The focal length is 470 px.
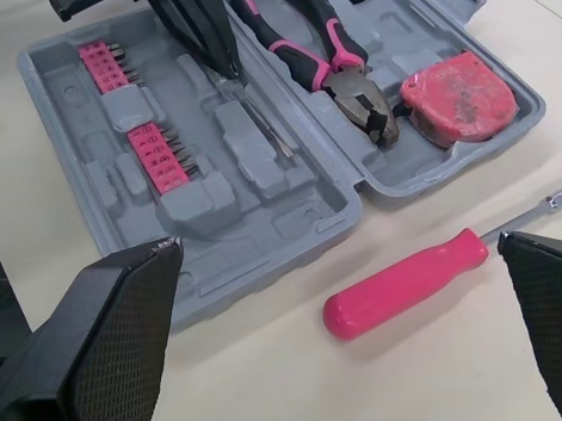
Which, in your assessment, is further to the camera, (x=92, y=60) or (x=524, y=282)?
(x=92, y=60)

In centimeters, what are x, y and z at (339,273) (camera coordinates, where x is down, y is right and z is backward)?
(3.0, 2.8, -22.2)

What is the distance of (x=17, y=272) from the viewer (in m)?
0.23

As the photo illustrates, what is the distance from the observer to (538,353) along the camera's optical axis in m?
0.09

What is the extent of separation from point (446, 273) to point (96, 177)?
178 millimetres

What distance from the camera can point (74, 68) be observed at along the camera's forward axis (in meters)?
0.29

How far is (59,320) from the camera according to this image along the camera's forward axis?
0.07m

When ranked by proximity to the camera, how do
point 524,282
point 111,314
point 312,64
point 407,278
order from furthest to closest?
point 312,64
point 407,278
point 524,282
point 111,314

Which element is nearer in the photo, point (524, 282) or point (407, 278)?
point (524, 282)

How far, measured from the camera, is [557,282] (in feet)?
0.25

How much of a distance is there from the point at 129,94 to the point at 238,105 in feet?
0.20

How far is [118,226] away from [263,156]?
80 millimetres

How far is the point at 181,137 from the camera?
257mm

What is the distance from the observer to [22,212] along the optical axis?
24.2 centimetres

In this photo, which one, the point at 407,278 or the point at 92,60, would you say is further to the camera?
the point at 92,60

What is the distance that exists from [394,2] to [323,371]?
251mm

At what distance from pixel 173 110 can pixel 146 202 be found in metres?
0.06

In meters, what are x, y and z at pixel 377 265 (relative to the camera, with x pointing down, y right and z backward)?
(0.027, 0.047, -0.224)

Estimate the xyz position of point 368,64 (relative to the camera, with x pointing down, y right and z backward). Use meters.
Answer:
(-0.089, 0.054, -0.284)

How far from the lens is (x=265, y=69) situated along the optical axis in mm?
276

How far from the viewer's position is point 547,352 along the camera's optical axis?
8.5cm

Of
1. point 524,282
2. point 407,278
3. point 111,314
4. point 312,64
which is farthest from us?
point 312,64

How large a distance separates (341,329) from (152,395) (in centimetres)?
12.6
